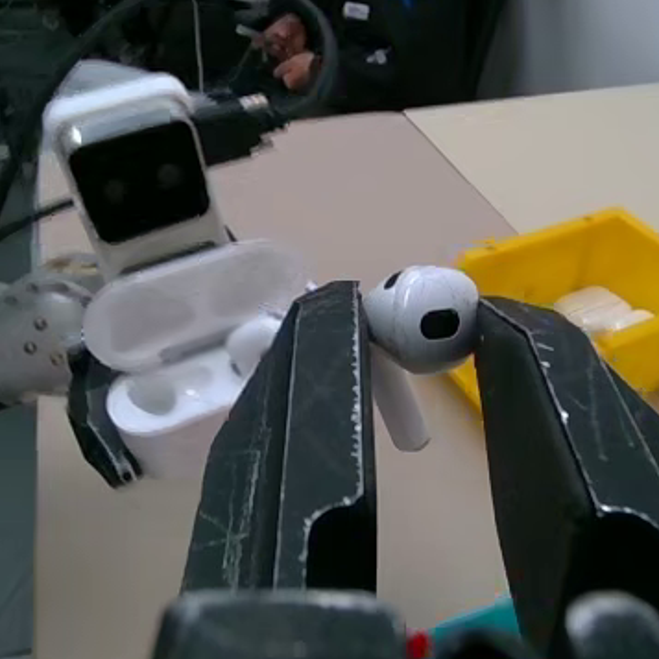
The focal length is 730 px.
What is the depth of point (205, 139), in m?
0.230
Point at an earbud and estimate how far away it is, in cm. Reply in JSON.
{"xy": [423, 309], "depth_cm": 9.7}
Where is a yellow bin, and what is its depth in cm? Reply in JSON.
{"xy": [611, 250], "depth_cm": 52.5}
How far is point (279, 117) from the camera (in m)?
0.252
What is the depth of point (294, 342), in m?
0.078
